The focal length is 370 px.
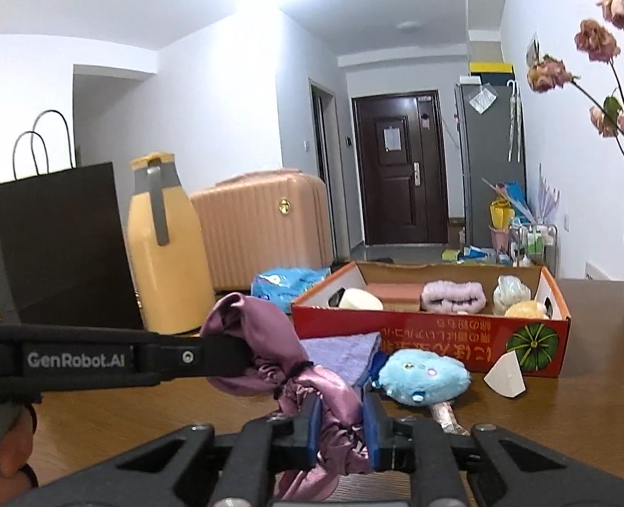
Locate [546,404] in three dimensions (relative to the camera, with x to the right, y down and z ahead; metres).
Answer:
(0.224, 0.137, 0.276)

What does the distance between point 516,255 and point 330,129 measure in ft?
9.186

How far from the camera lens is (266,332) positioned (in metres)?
0.149

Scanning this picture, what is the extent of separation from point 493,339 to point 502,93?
3.003m

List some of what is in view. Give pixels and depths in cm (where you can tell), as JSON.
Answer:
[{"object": "white sponge", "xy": [360, 300]}, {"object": "purple satin cloth", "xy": [291, 369], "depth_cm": 14.6}, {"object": "fluffy pink band", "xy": [454, 295]}, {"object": "white wedge", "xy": [505, 378], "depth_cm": 30.3}, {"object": "red cardboard box", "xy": [433, 344], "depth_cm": 37.2}, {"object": "suitcase", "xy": [262, 226], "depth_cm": 72.6}]

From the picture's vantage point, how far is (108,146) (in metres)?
3.628

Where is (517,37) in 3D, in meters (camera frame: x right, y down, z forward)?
(1.496, -1.769, 2.148)

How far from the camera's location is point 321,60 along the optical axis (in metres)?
3.841

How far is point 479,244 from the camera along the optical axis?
292.4cm

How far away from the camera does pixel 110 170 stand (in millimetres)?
594

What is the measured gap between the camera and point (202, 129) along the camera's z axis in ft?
10.286

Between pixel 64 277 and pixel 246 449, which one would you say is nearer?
pixel 246 449

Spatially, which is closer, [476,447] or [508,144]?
[476,447]

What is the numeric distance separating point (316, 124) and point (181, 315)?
3564 millimetres

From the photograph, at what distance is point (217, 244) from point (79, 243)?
0.305 m

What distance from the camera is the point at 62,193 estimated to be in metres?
0.496

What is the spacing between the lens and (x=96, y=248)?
0.564 meters

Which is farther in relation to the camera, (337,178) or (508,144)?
(337,178)
